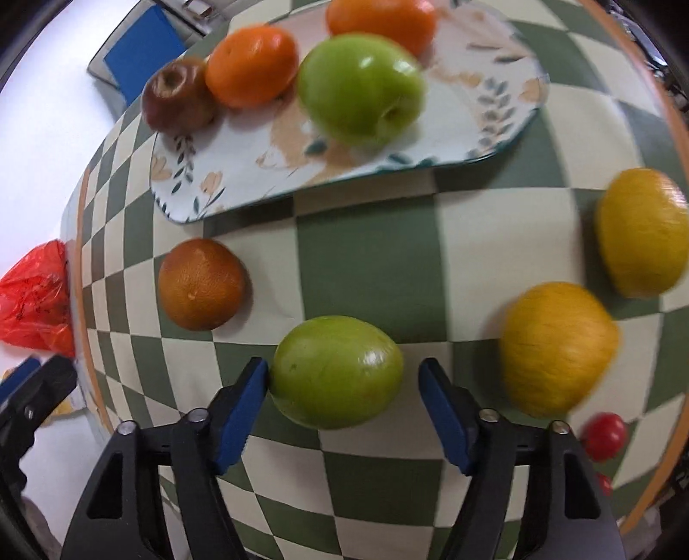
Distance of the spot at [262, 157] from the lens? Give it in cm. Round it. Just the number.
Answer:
15
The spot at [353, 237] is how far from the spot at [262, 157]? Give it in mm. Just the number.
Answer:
80
